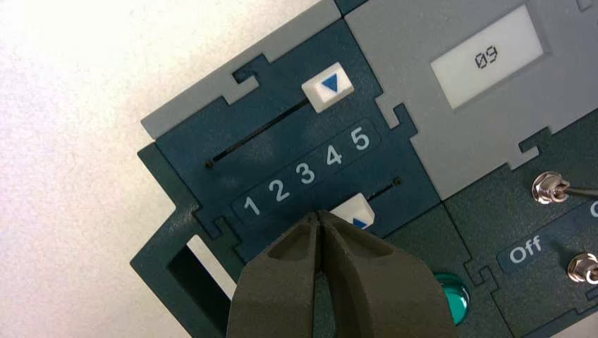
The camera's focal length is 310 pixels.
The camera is 23 cm above the work surface.
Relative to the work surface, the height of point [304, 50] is 9 cm.
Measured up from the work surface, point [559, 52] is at 9 cm.
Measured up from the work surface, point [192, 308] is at 9 cm.
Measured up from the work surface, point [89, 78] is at 0 cm.
